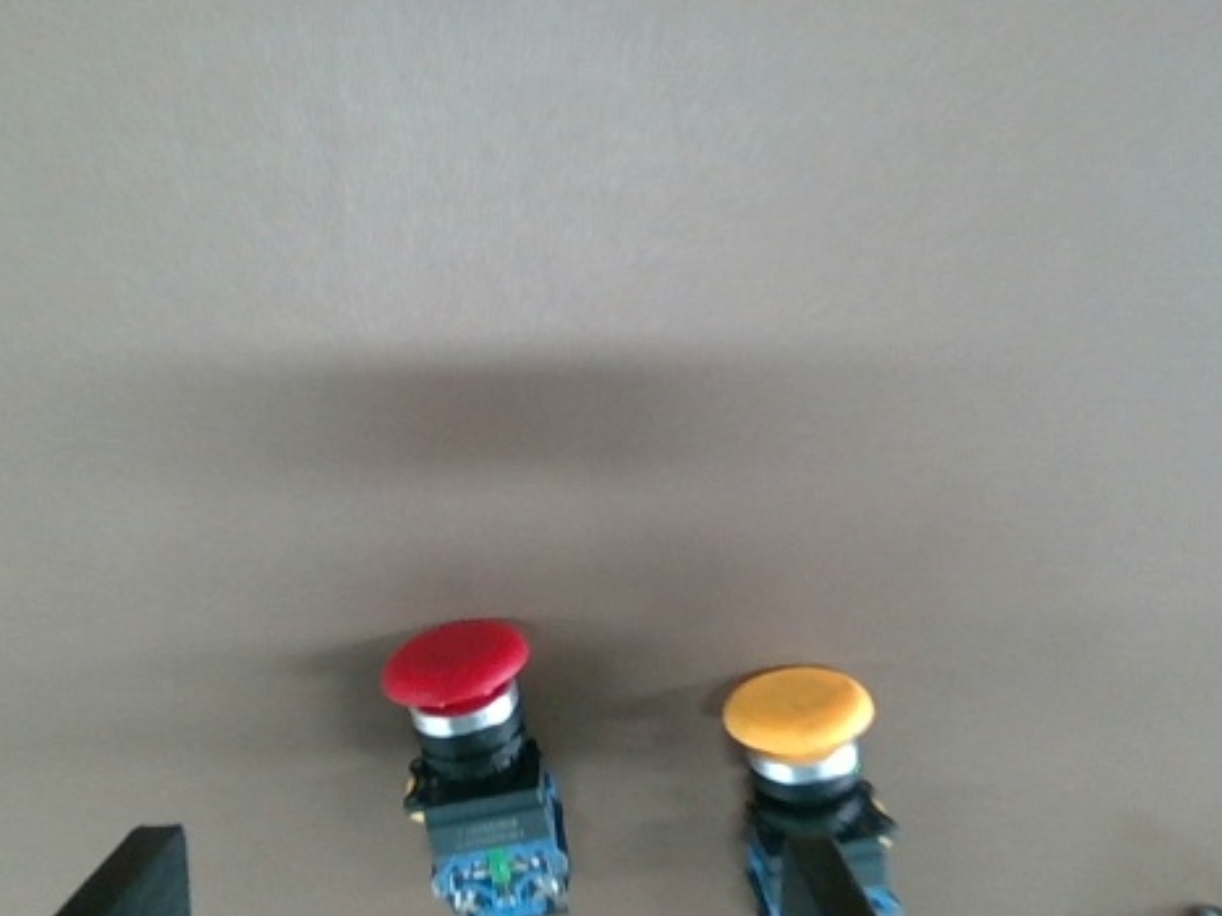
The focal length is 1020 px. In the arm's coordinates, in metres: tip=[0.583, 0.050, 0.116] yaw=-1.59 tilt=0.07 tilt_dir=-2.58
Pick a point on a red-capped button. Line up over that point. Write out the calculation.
Red-capped button: pixel (453, 668)
Where the gripper would land: (499, 650)
Gap right in the picture ≈ -0.012 m
Gap up in the picture ≈ -0.003 m
Picture right, in the arm's axes = (cos(yaw), sin(yaw)) = (cos(-1.59), sin(-1.59)) = (-0.019, -1.000)
Picture up, in the arm's axes = (-sin(yaw), cos(yaw)) = (1.000, -0.019)
Move = gap right · picture right + gap up · picture up = -0.012 · (-0.019, -1.000) + (-0.003) · (1.000, -0.019) = (-0.003, 0.012) m
Target = tip + move = (0.583, 0.050) + (-0.003, 0.012) = (0.580, 0.062) m
Distance to move = √((-0.003)² + 0.012²) = 0.012 m
Lined up before the move (within 0.02 m)? 0.012 < 0.02, so yes
